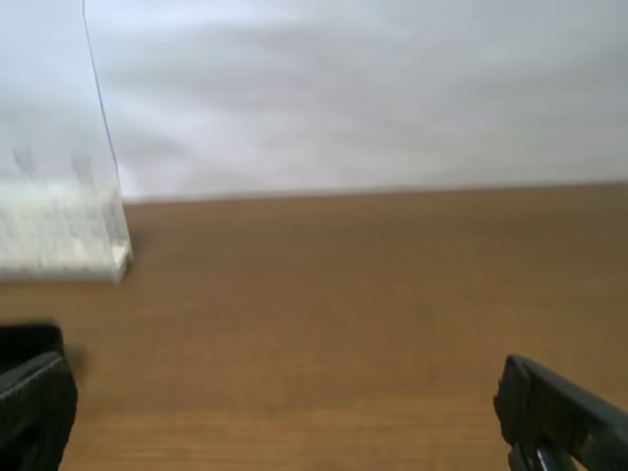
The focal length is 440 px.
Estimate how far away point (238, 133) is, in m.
0.59
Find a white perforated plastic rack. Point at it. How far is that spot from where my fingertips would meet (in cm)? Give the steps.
Where the fingertips would meet: at (288, 377), depth ≈ 9.8 cm
White perforated plastic rack: at (22, 230), depth ≈ 43.6 cm
Ahead = object depth - fingertip depth = 43.6 - 9.8 = 33.8 cm
Right of the fingertips ≈ -26.5 cm
Down from the fingertips ≈ -4.5 cm
Straight-line distance = sqrt(ahead^2 + right^2 + down^2) = sqrt(33.8^2 + (-26.5)^2 + (-4.5)^2) = 43.2 cm
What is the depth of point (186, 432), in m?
0.30
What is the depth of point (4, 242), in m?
0.44
